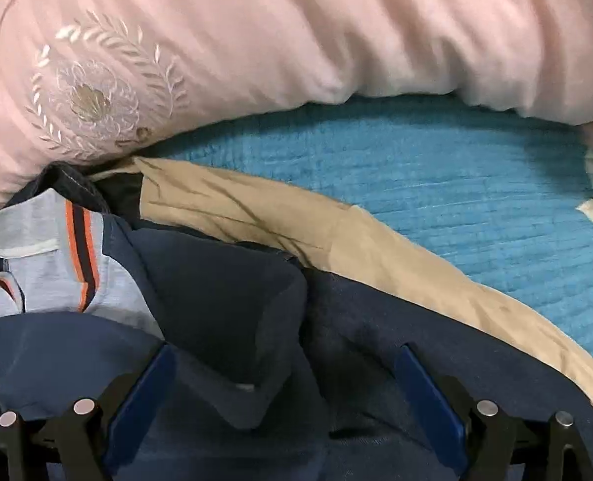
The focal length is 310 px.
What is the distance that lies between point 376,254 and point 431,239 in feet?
0.183

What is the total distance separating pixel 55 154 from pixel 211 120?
5.04 inches

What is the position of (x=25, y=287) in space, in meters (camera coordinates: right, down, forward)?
(-0.236, 0.035, 0.186)

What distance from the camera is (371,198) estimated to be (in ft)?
0.692

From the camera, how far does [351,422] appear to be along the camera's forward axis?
139 millimetres

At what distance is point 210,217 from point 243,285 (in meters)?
0.064

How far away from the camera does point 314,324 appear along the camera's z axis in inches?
6.07

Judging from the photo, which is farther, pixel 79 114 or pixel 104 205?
pixel 104 205

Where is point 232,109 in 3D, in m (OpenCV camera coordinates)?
(-0.040, -0.085, 0.181)

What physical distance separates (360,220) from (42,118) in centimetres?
23.1

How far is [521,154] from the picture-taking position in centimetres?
21.6

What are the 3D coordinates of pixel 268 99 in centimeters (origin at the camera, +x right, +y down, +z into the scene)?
(-1.6, -8.9, 17.8)

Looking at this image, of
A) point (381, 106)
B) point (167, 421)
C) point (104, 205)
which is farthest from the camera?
point (381, 106)

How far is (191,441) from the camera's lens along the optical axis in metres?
0.123

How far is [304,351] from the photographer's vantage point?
0.497ft

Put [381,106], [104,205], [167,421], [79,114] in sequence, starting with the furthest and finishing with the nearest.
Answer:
[381,106]
[104,205]
[79,114]
[167,421]

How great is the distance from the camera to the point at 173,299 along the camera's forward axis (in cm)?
16.8

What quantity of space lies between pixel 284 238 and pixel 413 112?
0.527 ft

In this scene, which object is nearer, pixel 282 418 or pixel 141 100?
pixel 282 418

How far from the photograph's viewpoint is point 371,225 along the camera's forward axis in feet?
0.586

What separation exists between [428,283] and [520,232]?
11.1 cm

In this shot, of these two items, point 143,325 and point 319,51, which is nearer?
point 319,51

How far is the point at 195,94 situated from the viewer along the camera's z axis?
0.158m
